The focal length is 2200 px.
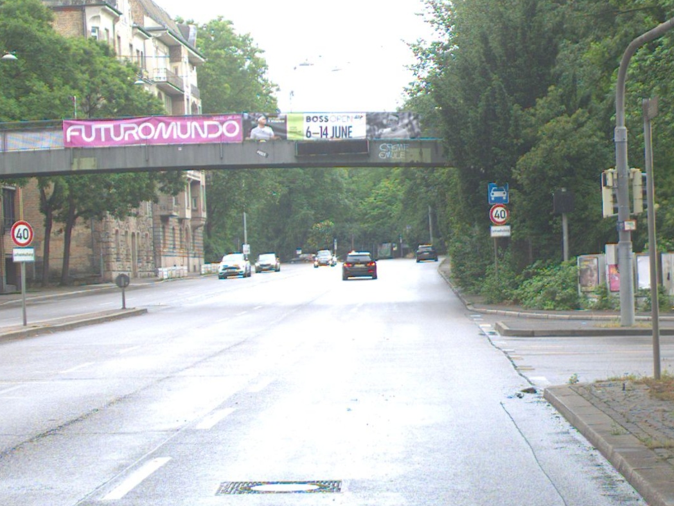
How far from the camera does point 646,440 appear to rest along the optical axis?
16688mm

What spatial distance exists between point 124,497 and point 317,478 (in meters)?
1.50

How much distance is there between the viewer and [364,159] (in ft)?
246

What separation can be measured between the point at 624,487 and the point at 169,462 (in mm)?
4011

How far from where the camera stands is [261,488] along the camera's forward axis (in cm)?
1485

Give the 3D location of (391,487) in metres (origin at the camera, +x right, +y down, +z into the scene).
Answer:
(0.36, 1.54, 14.58)

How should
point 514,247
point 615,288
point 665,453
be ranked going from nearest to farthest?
point 665,453
point 615,288
point 514,247

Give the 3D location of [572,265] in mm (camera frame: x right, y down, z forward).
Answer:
(6571, 361, 61401)

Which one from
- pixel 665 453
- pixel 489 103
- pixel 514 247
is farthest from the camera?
pixel 514 247

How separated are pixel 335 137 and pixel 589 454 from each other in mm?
58003

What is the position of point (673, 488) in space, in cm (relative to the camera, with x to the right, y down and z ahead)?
(201, 140, 1304)

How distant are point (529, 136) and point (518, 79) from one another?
1626mm

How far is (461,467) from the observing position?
16.0m

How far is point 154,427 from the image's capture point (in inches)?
798

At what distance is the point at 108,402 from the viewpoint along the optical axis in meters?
24.5

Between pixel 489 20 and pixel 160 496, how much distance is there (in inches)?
2240

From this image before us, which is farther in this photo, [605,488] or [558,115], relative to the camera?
[558,115]

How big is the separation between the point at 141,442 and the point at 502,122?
4484cm

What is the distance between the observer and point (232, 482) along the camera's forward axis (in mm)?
15215

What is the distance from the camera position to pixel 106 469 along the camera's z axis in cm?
1636

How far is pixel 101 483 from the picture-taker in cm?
1516

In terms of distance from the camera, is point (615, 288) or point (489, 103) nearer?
point (615, 288)

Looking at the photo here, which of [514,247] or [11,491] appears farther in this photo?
[514,247]
